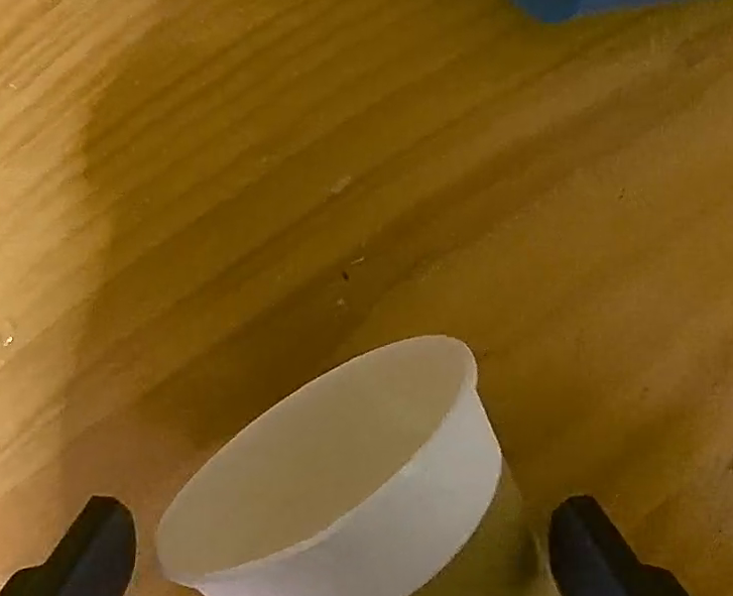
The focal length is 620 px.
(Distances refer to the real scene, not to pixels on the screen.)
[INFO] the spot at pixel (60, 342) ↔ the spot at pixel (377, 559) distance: 4.2 inches
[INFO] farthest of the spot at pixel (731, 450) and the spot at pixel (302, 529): the spot at pixel (731, 450)
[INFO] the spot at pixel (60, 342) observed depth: 5.7 inches
